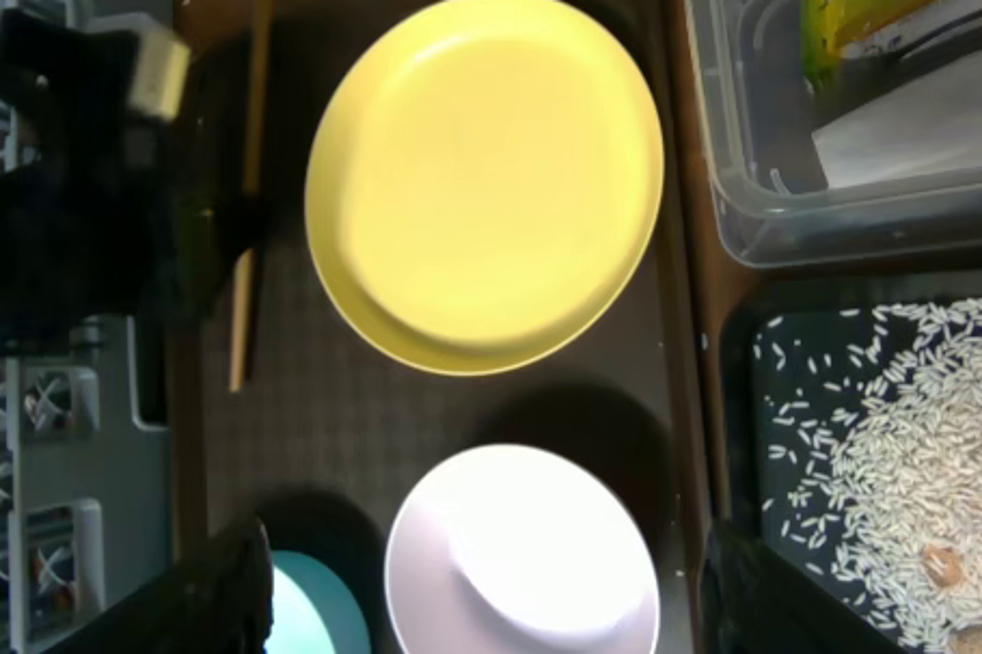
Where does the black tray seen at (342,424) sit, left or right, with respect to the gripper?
Left.
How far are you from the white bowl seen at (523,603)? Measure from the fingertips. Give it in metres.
0.25 metres.
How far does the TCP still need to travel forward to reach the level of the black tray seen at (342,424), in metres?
0.25 metres.
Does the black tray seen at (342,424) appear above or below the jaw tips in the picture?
Above.
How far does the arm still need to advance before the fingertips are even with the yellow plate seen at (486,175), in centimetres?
28 centimetres.
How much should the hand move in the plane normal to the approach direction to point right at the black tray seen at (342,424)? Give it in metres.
Left by 0.07 metres / down by 0.14 metres.
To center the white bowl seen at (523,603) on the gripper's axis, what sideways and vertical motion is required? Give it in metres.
Right by 0.02 metres / down by 0.18 metres.
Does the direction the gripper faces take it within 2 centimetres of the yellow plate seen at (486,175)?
Yes.
